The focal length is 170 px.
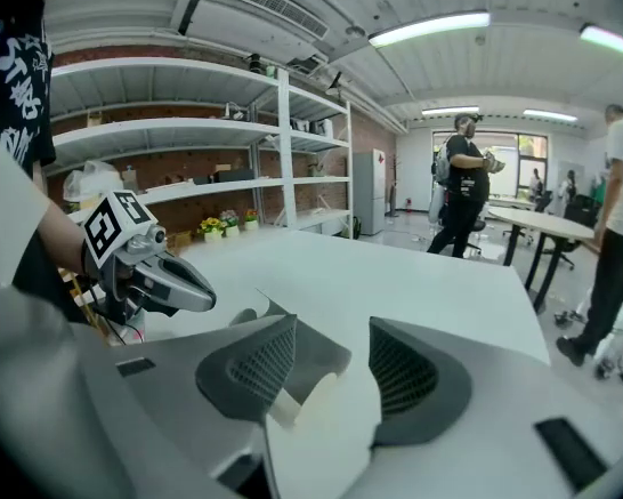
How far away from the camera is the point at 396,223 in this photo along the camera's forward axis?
3.779m

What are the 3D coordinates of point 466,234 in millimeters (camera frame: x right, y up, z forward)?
(1621, 130, 1398)

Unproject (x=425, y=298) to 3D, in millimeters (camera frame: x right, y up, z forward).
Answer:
(203, -93, 269)

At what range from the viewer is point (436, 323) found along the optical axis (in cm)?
21.2

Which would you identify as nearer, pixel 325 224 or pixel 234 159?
pixel 234 159

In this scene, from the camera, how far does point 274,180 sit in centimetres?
130.3

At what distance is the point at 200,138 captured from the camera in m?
1.133

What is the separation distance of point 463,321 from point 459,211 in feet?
5.404

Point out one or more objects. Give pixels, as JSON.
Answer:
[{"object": "case", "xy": [313, 352]}]

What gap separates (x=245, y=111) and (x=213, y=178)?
1.014 metres

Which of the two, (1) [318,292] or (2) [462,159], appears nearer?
(1) [318,292]

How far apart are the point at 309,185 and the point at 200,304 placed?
2479 mm

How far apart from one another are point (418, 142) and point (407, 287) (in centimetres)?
589.4

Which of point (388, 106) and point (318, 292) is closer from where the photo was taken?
point (318, 292)

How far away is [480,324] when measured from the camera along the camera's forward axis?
7.06 inches

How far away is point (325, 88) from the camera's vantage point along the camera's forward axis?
211.0cm

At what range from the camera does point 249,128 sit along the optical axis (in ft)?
3.461

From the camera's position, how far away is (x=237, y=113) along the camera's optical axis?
117.1 centimetres
